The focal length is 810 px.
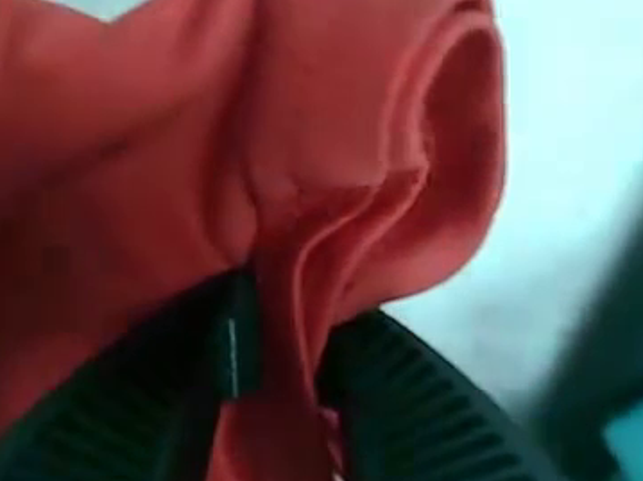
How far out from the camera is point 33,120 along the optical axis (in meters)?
0.126

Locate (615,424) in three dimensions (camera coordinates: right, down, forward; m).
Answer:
(0.049, 0.031, 0.137)

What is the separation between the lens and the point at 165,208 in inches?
5.19

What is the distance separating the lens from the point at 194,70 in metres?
0.124

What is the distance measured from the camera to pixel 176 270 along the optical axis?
5.33 inches

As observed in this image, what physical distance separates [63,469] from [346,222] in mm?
52

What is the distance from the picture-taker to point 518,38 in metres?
0.131

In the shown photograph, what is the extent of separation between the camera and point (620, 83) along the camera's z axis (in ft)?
0.439

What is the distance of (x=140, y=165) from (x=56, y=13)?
27mm

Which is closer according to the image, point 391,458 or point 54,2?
point 391,458

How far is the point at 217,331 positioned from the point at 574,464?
8.3 cm

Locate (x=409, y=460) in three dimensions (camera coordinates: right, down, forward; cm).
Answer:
(1.0, 2.5, 9.4)

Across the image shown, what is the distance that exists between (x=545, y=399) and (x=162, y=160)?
9.1 cm

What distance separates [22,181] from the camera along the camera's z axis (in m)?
0.133

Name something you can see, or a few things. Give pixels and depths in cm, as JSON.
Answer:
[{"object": "red shirt", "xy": [86, 172], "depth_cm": 13.2}]

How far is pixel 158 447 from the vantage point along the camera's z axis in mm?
95

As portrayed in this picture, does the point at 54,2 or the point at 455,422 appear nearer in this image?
the point at 455,422
